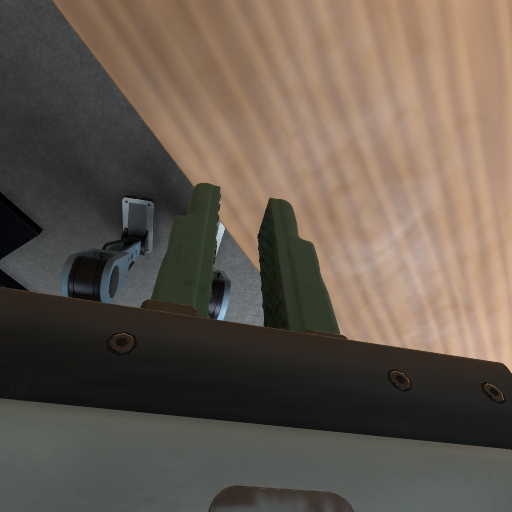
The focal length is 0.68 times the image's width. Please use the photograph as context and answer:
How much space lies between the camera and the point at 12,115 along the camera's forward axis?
0.932 m

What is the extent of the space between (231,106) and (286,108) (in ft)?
0.113

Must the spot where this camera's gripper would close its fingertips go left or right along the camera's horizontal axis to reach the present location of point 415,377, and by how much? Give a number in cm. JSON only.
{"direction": "right", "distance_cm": 3.7}

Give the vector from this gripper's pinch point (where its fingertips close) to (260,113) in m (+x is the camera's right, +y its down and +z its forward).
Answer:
(0.010, -0.071, 0.072)

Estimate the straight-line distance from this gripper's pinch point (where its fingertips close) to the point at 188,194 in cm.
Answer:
96.9

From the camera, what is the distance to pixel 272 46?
0.664 ft

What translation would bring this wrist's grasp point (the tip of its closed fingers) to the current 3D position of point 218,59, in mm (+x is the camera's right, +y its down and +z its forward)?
(-15, -95, 54)

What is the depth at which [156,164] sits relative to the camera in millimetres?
1025

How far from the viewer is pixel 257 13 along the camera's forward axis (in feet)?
0.633

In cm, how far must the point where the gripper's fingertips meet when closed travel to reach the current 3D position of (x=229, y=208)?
11.3

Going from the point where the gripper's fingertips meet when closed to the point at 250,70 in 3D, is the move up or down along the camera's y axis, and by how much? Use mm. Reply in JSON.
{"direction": "up", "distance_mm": 91}

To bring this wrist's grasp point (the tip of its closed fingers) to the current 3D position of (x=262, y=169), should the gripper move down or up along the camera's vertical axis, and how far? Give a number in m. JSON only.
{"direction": "up", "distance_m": 0.041}

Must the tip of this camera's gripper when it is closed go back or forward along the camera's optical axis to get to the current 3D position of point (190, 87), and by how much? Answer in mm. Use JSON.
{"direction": "forward", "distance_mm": 62}

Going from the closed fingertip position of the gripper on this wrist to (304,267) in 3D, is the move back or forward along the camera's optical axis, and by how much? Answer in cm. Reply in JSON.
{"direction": "back", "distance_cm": 4.0}

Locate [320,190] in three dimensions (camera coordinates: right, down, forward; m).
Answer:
(0.047, -0.047, 0.257)

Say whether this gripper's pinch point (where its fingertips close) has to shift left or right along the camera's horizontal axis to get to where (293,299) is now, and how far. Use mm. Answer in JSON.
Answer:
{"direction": "right", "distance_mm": 17}

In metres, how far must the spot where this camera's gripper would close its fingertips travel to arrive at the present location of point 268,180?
0.106

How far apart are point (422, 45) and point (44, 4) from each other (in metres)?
0.934

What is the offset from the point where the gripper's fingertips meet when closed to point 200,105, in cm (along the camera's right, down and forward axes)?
(-2.8, -7.4, 6.8)

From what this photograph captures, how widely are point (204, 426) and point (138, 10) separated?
21.7 centimetres
